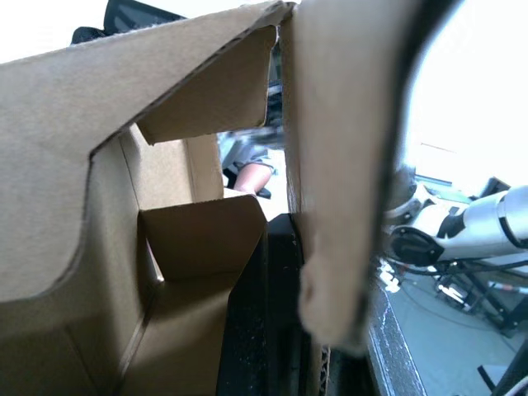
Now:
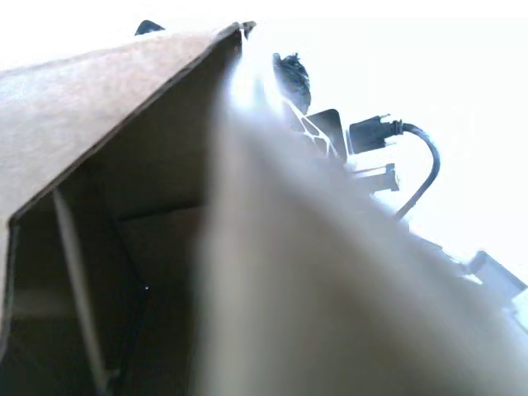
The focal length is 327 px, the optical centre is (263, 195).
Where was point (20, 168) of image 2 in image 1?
on the gripper
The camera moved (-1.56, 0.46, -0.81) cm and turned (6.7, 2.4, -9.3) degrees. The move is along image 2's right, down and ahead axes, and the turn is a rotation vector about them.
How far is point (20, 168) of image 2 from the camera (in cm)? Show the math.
Match in image 1: it moves with the camera, so can't triangulate
Estimated depth ≈ 5.7 cm
